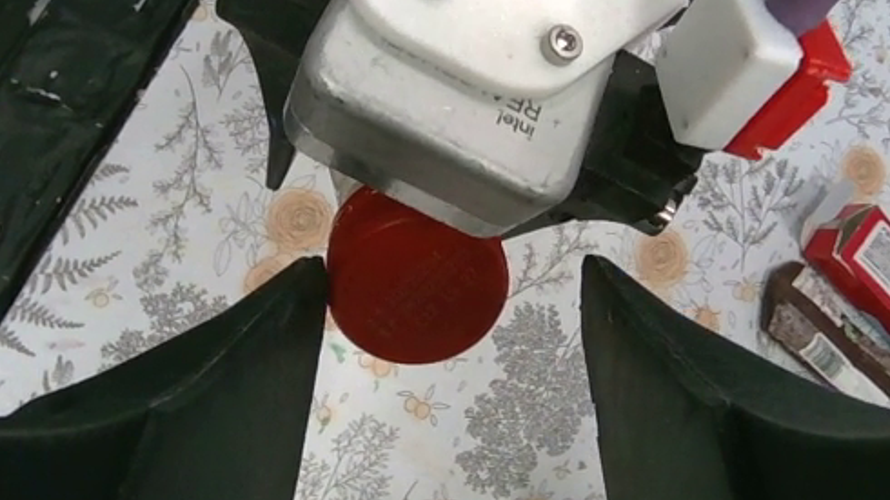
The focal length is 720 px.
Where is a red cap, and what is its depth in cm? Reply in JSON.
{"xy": [418, 288], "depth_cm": 14.7}
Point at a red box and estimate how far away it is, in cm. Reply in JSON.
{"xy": [860, 248], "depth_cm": 47.4}
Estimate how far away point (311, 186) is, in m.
0.429
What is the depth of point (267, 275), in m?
0.416
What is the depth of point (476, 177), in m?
0.098
